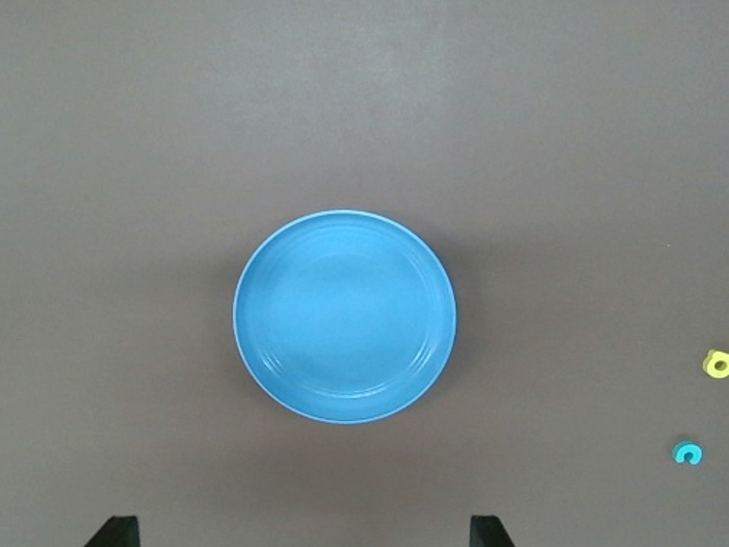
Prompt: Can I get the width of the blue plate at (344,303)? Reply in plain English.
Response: Approximately 19.6 centimeters.

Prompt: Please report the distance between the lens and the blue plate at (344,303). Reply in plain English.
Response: Around 51.4 centimeters.

